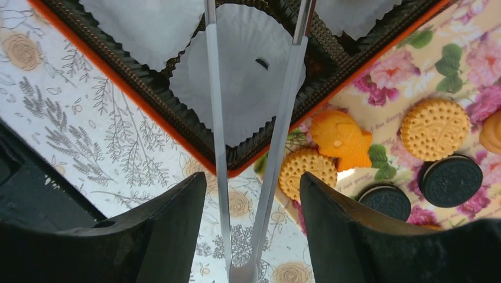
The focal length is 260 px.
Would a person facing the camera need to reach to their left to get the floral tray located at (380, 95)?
yes
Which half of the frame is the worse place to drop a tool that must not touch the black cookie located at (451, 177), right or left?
right
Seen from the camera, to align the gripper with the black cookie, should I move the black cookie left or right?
left
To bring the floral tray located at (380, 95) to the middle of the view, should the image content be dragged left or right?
left
